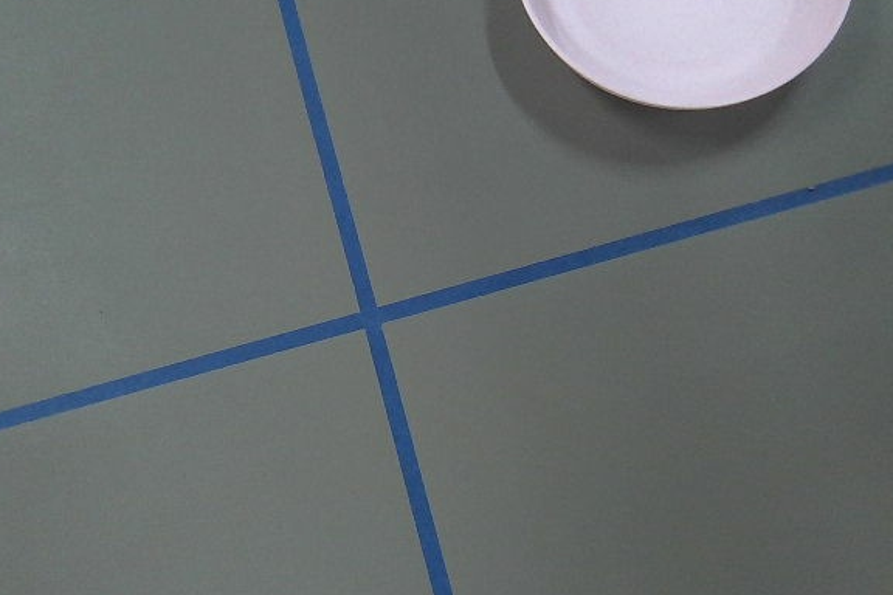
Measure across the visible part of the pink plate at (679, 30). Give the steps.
True span ≈ 16.9 cm
Opposite edges: (538, 30), (837, 30)
Apparent span = 837 - 538 = 299 px
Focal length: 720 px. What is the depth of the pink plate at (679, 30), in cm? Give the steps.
Depth = focal length * true span / apparent span = 720 * 16.9 / 299 = 40.7 cm
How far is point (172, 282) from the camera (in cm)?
42.1
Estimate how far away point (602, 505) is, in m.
0.396
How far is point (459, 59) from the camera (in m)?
0.436
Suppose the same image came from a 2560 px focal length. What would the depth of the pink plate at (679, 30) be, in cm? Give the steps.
Depth = focal length * true span / apparent span = 2560 * 16.9 / 299 = 144.7 cm
